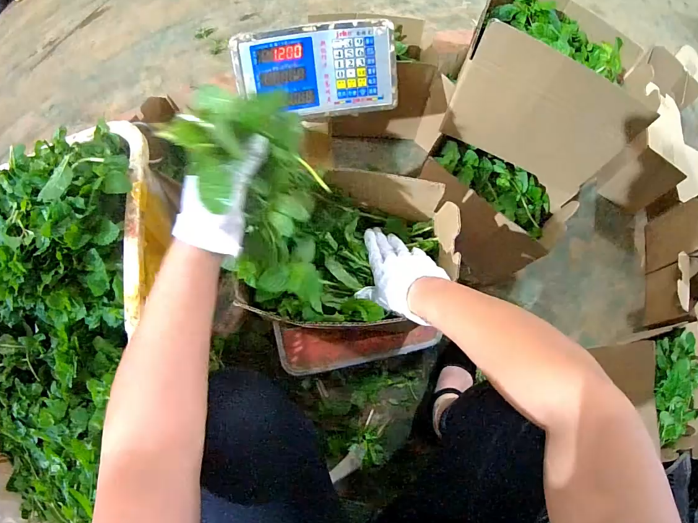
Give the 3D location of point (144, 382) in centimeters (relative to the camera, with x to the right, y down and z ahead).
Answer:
(-14.6, 8.6, 23.3)

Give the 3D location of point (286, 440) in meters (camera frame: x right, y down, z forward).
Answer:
(-0.114, 0.334, 0.648)

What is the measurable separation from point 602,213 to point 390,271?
0.767 meters

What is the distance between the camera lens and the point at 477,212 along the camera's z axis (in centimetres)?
62.7

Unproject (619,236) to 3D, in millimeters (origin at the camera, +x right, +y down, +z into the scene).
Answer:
(743, -75, 845)

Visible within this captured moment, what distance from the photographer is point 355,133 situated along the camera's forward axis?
83.5 centimetres

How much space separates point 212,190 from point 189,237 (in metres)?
0.043

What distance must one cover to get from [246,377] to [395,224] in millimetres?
409

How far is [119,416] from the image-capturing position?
0.220 metres

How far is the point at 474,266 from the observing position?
28.07 inches

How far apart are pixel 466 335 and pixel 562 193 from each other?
453 mm

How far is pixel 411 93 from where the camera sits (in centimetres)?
73.8

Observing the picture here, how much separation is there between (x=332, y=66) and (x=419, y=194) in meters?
0.229

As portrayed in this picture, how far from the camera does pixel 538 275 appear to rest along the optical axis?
0.729m

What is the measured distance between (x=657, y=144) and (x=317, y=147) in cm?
76.3

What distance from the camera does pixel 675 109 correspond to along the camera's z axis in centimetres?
61.7

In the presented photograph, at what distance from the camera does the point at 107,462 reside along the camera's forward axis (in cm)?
20.2

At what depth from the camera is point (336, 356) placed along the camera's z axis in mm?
636
